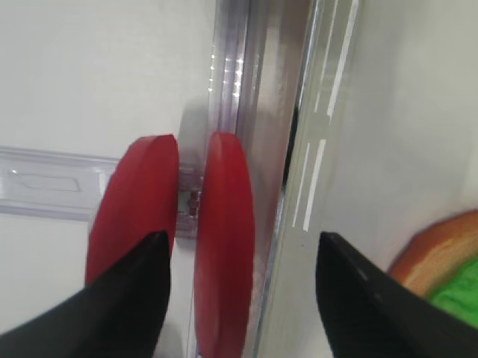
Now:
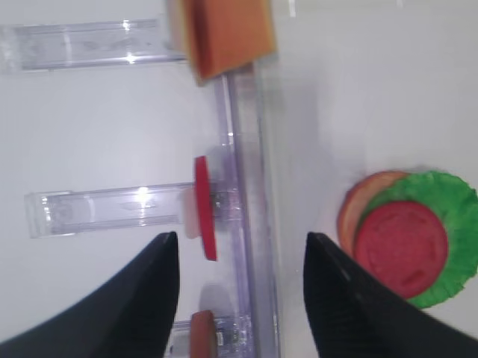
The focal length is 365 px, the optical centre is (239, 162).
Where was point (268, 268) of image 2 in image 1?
[253, 319]
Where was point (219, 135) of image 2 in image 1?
[212, 87]
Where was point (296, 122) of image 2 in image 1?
[365, 92]
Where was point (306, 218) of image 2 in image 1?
hidden
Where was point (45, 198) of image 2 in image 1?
out of view
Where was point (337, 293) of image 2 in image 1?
on the gripper
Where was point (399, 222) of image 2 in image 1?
out of view
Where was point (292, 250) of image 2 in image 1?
[298, 302]
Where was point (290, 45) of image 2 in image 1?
out of view
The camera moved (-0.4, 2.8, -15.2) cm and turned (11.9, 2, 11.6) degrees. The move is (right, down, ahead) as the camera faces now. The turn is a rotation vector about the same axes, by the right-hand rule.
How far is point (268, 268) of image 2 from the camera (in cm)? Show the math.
In image 1: (253, 319)
Lens distortion: small
Without the rotation = (253, 319) rotated by (-11.9, -2, -11.6) degrees = (285, 412)
Disparity in y = 412 - 268 = 144 px
Pixels from centre = 412 - 162 = 250 px
Depth = (focal length × move down - pixels from centre × move ahead) / disparity = (365 × 2.8 - 250 × (-15.2)) / 144 = (1022 - (-3800)) / 144 = 4822 / 144 = 33.5 cm
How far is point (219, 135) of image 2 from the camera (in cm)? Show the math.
In image 1: (212, 87)
Lens distortion: small
Without the rotation = (212, 87) rotated by (-11.9, -2, -11.6) degrees = (193, 171)
Disparity in y = 171 - 135 = 36 px
Pixels from centre = 171 - 162 = 9 px
Depth = (focal length × move down - pixels from centre × move ahead) / disparity = (365 × 2.8 - 9 × (-15.2)) / 36 = (1022 - (-136.8)) / 36 = 1158.8 / 36 = 32.2 cm
